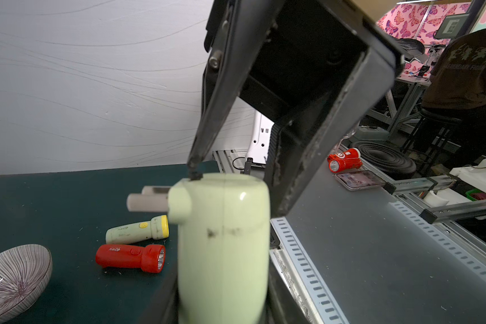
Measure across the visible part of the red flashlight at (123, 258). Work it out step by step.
Real span ~ 12.6 cm
Opposite edges: (95, 258), (164, 258)
Apparent span = 164 - 95 = 69 px
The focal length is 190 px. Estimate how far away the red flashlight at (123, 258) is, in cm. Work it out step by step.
Distance = focal length * real span / apparent span = 190 * 12.6 / 69 = 34.7 cm
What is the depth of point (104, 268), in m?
0.364
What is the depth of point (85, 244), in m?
0.400
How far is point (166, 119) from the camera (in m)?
0.633
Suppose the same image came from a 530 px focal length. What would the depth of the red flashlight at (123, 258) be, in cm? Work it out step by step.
Distance = focal length * real span / apparent span = 530 * 12.6 / 69 = 96.8 cm
